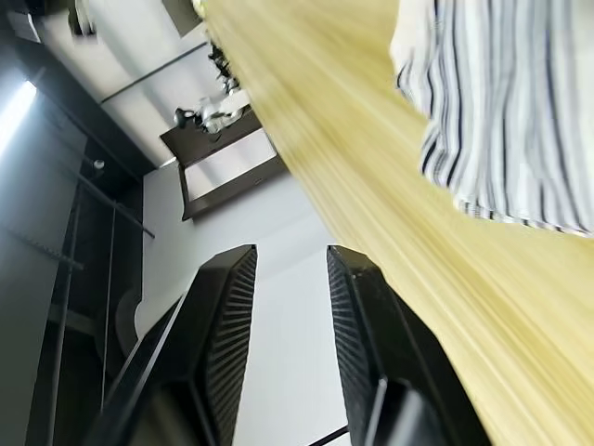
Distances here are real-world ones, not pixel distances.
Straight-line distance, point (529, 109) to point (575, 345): 14.3 cm.
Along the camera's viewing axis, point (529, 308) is 19.1 cm out.
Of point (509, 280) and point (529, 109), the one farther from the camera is point (509, 280).
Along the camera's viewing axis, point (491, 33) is 12.0 cm out.
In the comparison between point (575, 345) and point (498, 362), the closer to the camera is point (575, 345).
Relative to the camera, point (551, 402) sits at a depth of 21.7 cm.
